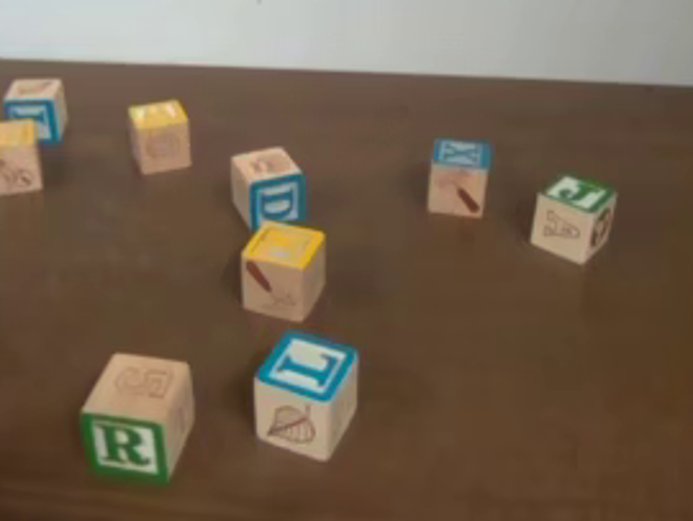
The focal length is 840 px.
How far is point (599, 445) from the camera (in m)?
0.319
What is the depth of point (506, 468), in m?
0.308
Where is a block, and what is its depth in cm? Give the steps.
Pixel: (139, 404)
Endpoints: (128, 478), (147, 356)
Size in pixels = sqrt((147 - 128)^2 + (478 - 356)^2) = 123 px
Physical size ≈ 4.3 cm
Distance = focal length * physical size / size in pixels = 840 * 4.3 / 123 = 29.4 cm
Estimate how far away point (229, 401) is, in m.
0.336
